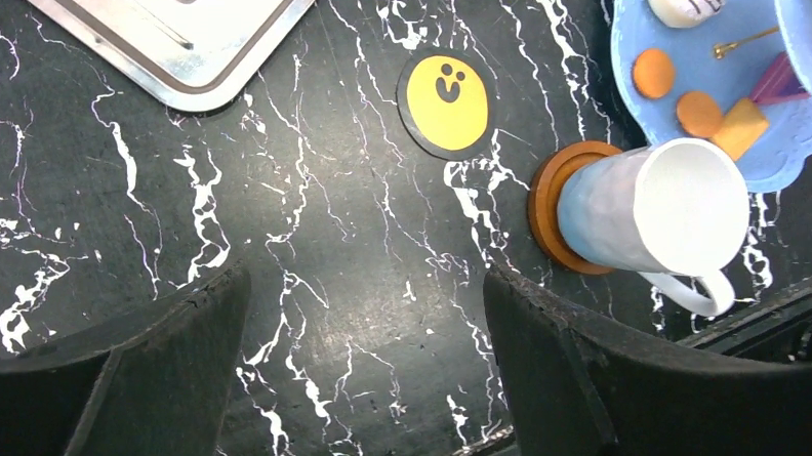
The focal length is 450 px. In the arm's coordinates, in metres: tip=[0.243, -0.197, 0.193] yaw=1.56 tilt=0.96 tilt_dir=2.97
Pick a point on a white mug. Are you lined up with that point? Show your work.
White mug: pixel (653, 204)
Spot straight below the gripper: (314, 257)
Offset right in the picture ≈ 0.211 m
Offset up in the picture ≈ 0.034 m
Picture right, in the arm's axes = (cos(yaw), sin(yaw)) = (cos(1.56), sin(1.56)) = (0.011, 1.000)
Picture up, in the arm's axes = (-sin(yaw), cos(yaw)) = (-1.000, 0.011)
Move = offset right * picture right + offset up * picture up = 0.211 * (0.011, 1.000) + 0.034 * (-1.000, 0.011) = (-0.032, 0.211) m
New position = tip + move = (0.243, -0.197) + (-0.032, 0.211) = (0.211, 0.014) m
Distance to move = sqrt((-0.032)^2 + 0.211^2) = 0.213 m
Lined up (within 0.02 m)? 0.213 >= 0.02, so no
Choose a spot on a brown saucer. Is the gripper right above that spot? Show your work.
Brown saucer: pixel (586, 152)
Spot straight below the gripper: (314, 257)
Offset right in the picture ≈ 0.218 m
Offset up in the picture ≈ 0.083 m
Picture right, in the arm's axes = (cos(yaw), sin(yaw)) = (cos(1.56), sin(1.56)) = (0.011, 1.000)
Picture up, in the arm's axes = (-sin(yaw), cos(yaw)) = (-1.000, 0.011)
Move = offset right * picture right + offset up * picture up = 0.218 * (0.011, 1.000) + 0.083 * (-1.000, 0.011) = (-0.081, 0.219) m
New position = tip + move = (0.243, -0.197) + (-0.081, 0.219) = (0.162, 0.022) m
Distance to move = sqrt((-0.081)^2 + 0.219^2) = 0.233 m
Lined up (within 0.02 m)? 0.233 >= 0.02, so no
